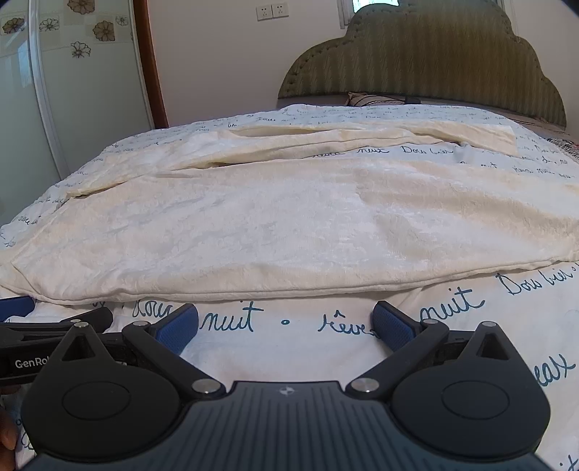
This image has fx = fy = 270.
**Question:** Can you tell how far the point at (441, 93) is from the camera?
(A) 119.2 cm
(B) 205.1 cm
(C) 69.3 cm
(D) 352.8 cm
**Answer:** (A)

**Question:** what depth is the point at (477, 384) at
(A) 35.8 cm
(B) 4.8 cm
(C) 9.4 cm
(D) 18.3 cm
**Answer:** (B)

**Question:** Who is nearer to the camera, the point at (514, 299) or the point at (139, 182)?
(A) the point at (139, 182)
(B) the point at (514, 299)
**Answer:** (B)

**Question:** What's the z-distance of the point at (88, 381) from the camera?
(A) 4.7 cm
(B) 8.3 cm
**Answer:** (A)

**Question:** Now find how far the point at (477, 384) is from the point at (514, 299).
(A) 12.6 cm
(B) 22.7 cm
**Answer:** (A)

